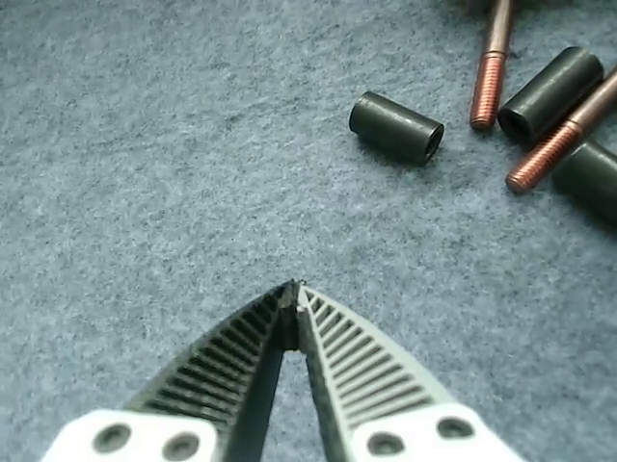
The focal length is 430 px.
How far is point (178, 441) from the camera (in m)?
0.07
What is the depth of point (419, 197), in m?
0.17
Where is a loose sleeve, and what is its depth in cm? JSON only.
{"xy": [395, 127], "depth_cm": 16.9}
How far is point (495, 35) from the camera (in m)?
0.17
